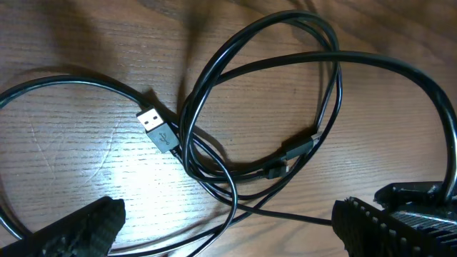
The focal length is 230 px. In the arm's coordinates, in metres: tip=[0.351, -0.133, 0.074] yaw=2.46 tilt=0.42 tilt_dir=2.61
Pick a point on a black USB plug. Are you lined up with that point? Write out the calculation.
Black USB plug: pixel (159, 132)
Going straight down, the gripper lands at: (189, 147)
Offset right in the picture ≈ -0.016 m
Offset up in the picture ≈ 0.008 m
Picture right, in the arm's axes = (cos(yaw), sin(yaw)) = (cos(2.46), sin(2.46)) = (-0.777, 0.630)
Picture up, in the arm's axes = (-sin(yaw), cos(yaw)) = (-0.630, -0.777)
Move = offset right * picture right + offset up * picture up = -0.016 * (-0.777, 0.630) + 0.008 * (-0.630, -0.777) = (0.007, -0.016) m
New position = tip + move = (0.351, -0.133) + (0.007, -0.016) = (0.358, -0.149) m
Distance to move = sqrt(0.007^2 + (-0.016)^2) = 0.017 m
Lined up (within 0.02 m)? 0.017 < 0.02, so yes
